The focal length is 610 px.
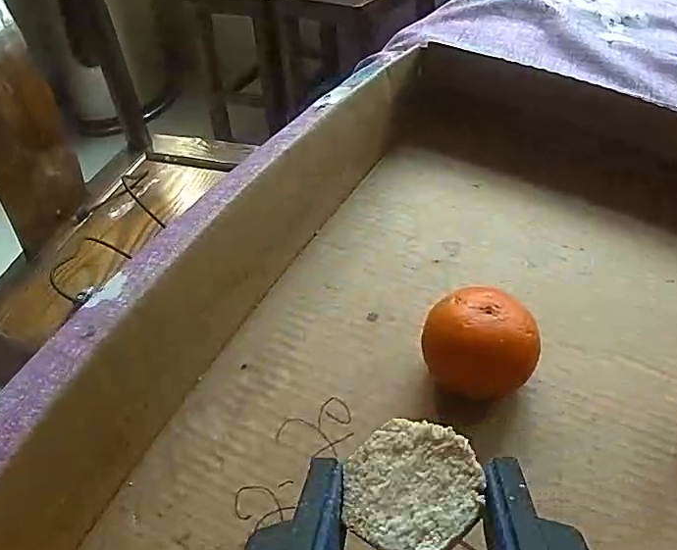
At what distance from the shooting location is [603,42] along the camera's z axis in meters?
0.369

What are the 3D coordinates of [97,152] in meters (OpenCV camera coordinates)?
(-0.749, -0.382, 1.736)

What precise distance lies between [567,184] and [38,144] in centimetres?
59.2

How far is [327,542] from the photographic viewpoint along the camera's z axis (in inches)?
3.64

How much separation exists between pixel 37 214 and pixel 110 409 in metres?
0.582

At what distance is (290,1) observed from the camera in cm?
126.6

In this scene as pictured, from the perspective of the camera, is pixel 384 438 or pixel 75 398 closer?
pixel 384 438

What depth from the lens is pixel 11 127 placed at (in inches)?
22.82

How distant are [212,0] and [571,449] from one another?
1470 millimetres

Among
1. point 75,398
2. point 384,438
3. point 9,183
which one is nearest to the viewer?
point 384,438

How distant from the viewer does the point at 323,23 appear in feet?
4.365

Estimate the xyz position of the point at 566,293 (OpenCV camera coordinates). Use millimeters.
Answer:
(79, 6, 200)

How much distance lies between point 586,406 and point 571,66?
0.834 ft

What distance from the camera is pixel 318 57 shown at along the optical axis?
4.871 feet

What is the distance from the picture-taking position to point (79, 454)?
0.467ft

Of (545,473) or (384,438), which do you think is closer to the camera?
(384,438)

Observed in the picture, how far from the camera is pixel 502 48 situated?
34.4cm

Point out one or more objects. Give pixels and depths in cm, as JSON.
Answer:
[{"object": "cardboard box", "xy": [260, 284], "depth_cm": 20.2}]
